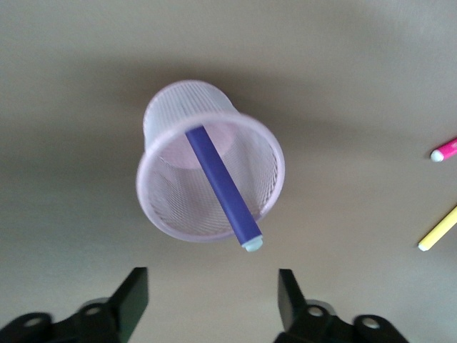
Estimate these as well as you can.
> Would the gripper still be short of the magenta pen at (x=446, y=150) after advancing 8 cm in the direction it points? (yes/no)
Yes.
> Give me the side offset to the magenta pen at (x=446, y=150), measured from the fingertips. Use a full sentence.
Compared with the fingertips, the magenta pen at (x=446, y=150) sits off to the side by 27.8 cm to the right.
